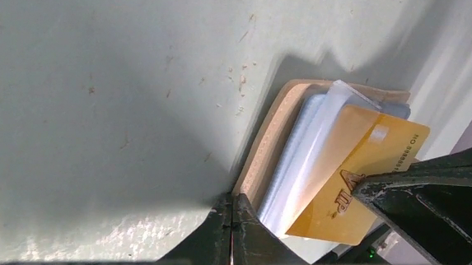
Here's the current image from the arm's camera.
Q1. lateral delta fingertips to the gold credit card
Round it.
A1. 2 inches right

Q2. i need the depth for the gold credit card
Round it.
A2. about 8 inches

